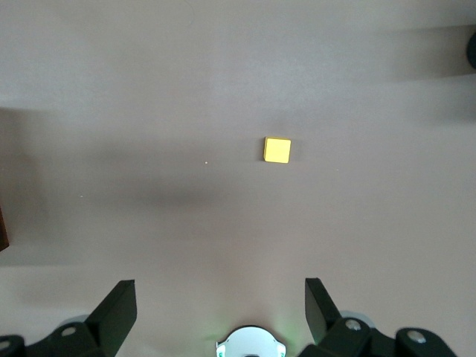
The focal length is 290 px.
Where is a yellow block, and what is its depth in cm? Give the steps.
Location: (277, 149)
Opposite edges: (263, 149), (290, 151)
Size in pixels = √((290 − 263)² + (151 − 149)²) = 27 px
True size ≈ 5.7 cm
Distance = focal length × true size ÷ size in pixels = 290 × 5.7 ÷ 27 = 61.2 cm
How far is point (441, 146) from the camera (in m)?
0.647
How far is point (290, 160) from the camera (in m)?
0.665
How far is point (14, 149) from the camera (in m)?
0.673
